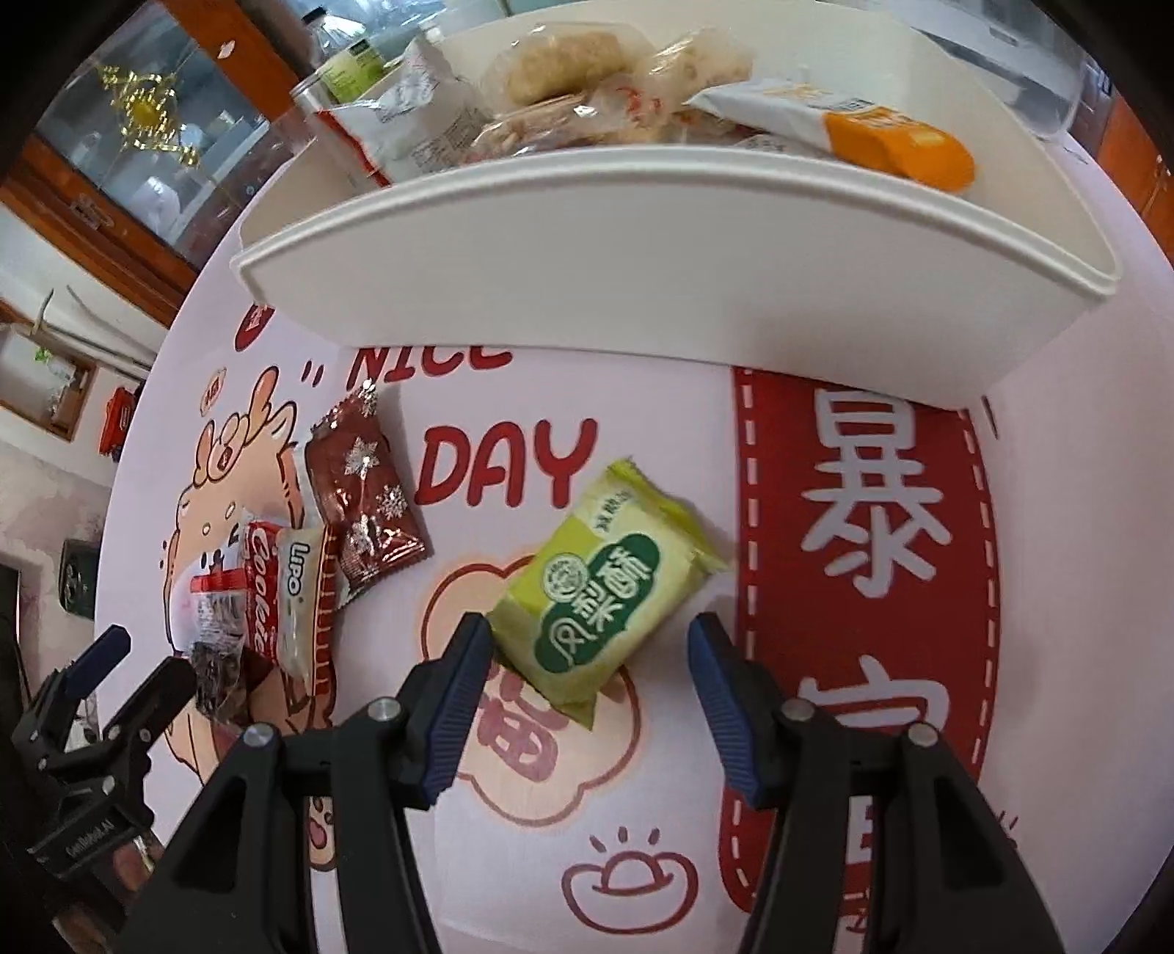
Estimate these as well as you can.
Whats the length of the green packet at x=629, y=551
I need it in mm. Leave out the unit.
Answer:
67
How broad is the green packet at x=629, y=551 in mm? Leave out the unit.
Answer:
38
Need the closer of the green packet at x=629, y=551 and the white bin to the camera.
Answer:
white bin
